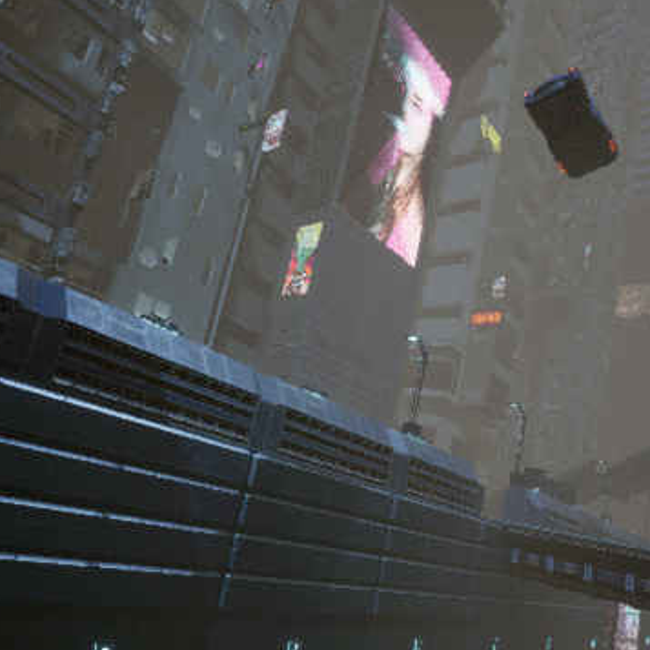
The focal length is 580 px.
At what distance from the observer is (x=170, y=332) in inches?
520

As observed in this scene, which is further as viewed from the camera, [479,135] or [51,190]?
[479,135]

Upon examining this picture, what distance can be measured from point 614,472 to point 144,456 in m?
42.4

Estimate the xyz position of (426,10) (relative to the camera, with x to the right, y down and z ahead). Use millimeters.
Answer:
(6402, -19738, 39834)

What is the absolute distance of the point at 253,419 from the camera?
46.2 feet

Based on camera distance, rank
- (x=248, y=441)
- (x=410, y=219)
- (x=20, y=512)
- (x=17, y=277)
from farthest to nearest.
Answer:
(x=410, y=219) > (x=248, y=441) > (x=17, y=277) > (x=20, y=512)

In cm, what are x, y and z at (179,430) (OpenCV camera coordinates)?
(-310, 228, 1207)

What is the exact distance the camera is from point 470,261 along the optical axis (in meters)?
62.6

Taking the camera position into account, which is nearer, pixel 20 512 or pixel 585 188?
pixel 20 512

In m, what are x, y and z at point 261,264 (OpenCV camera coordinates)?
(-3.60, -3.17, 32.96)

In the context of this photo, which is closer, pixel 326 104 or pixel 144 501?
pixel 144 501

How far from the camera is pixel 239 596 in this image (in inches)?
505

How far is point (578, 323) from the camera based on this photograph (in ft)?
238

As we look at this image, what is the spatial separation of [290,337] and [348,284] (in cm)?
503

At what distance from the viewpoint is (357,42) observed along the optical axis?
37.0m

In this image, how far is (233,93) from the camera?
30.4 metres

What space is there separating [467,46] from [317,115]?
13.1 metres

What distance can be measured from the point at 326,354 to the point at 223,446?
64.0ft

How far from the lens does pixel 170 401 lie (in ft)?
40.6

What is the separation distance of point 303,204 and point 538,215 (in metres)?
42.1

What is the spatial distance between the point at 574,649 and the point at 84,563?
28.1 metres

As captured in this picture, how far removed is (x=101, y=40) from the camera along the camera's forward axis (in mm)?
25119

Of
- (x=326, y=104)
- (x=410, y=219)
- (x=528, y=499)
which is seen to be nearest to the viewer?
(x=528, y=499)
